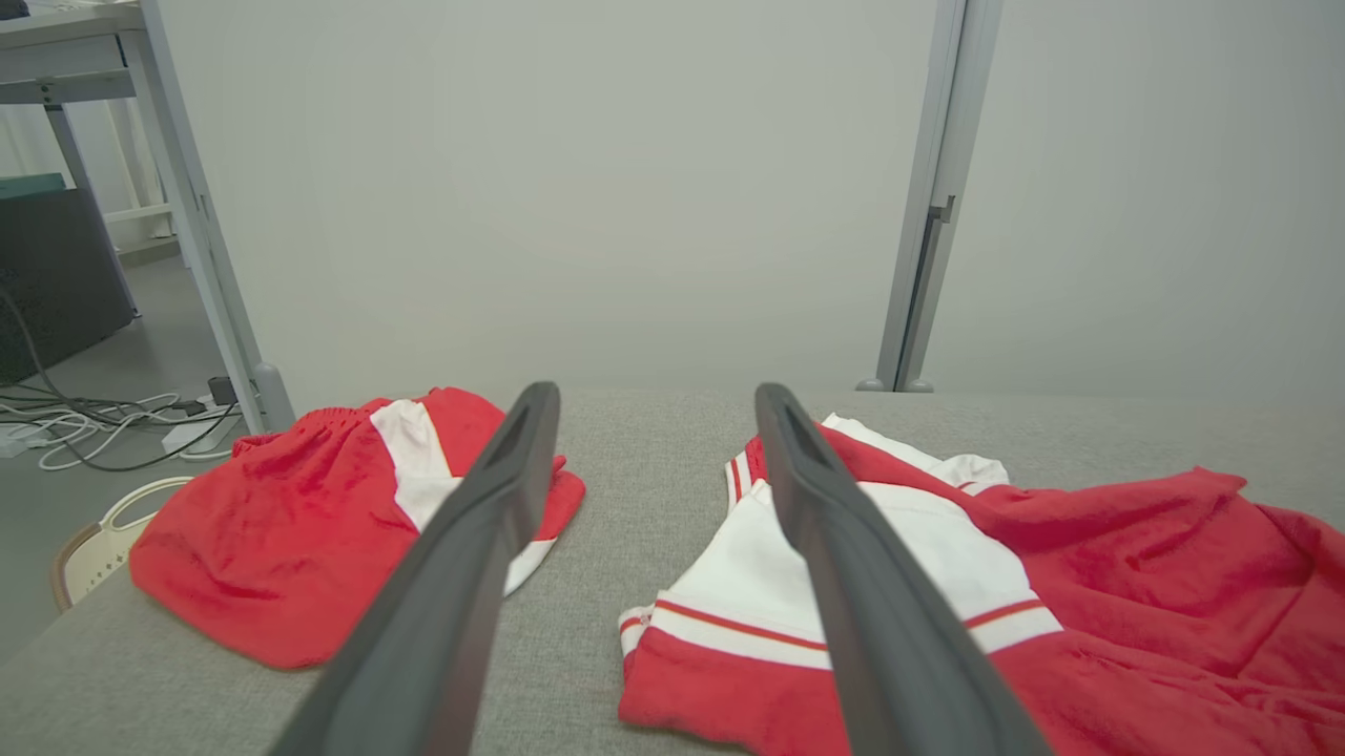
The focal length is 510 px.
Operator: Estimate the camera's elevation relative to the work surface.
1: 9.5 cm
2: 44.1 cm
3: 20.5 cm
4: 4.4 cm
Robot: 3
